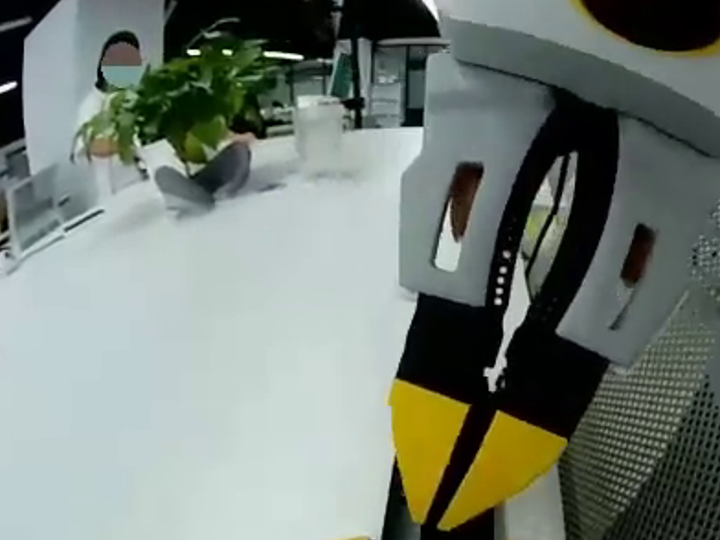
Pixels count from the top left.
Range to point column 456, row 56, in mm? Close to 81 mm.
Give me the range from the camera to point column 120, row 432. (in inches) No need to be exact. Its depth is about 7 in.
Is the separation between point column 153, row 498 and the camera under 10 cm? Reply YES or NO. NO
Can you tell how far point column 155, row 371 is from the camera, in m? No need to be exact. I'd estimate 0.22 m.
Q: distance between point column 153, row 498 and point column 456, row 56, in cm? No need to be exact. It's about 20 cm.
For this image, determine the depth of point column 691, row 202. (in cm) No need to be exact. 7 cm, roughly.
